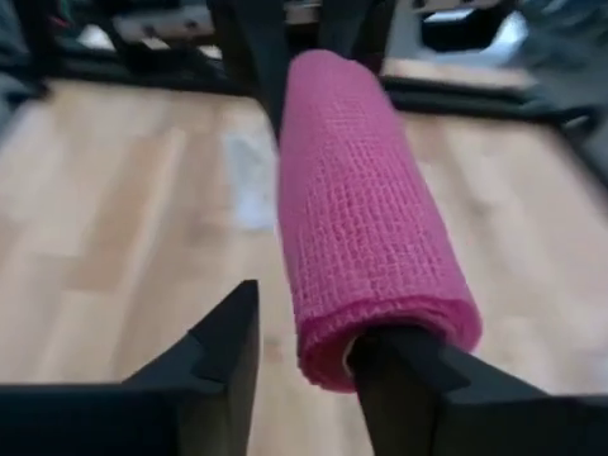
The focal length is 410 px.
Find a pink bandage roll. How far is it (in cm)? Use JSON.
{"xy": [371, 265], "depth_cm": 7.8}
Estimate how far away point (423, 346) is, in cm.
7.1
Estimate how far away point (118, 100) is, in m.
0.54
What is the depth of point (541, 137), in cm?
58.8
